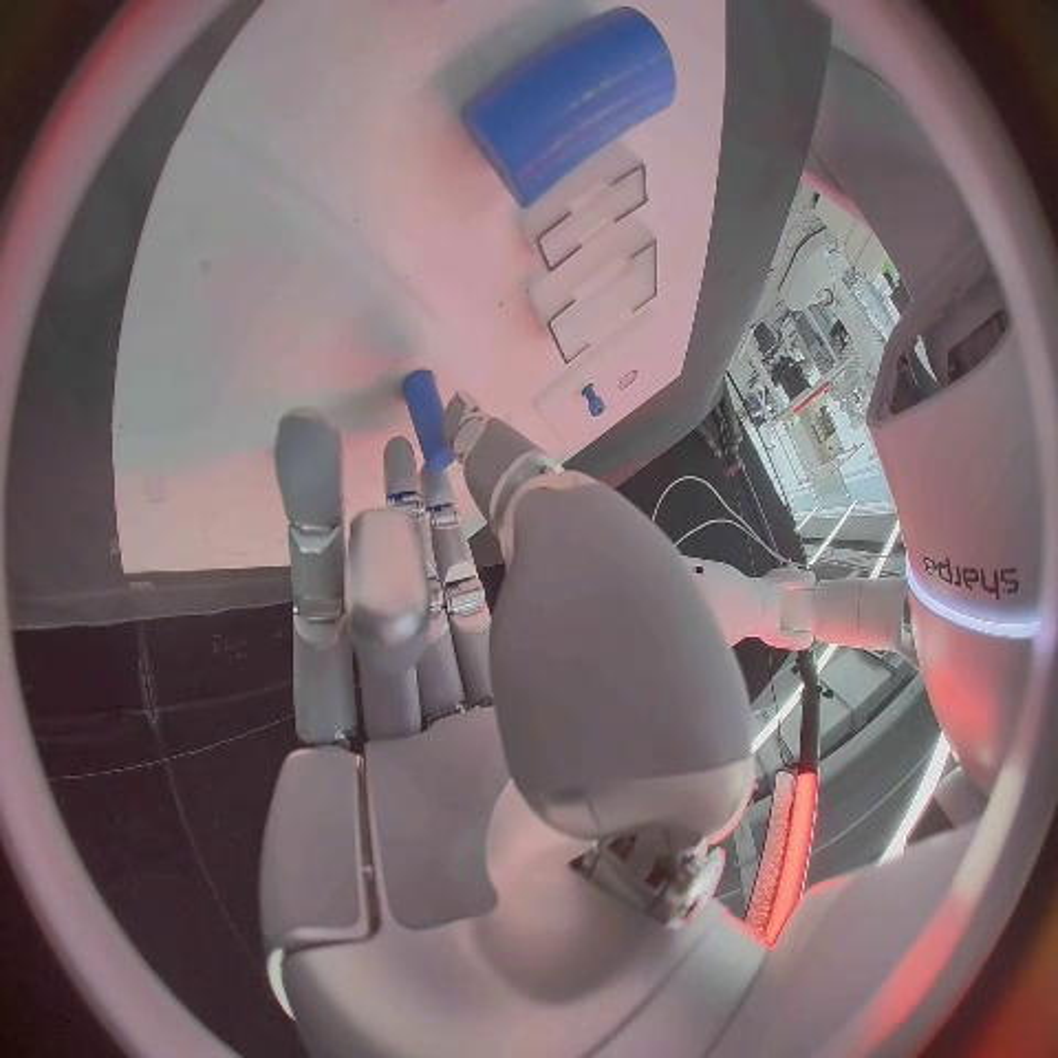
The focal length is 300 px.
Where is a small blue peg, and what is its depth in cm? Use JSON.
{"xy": [426, 417], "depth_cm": 13.0}
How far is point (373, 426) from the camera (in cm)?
15.9
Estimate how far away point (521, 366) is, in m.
0.183
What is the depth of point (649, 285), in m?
0.138
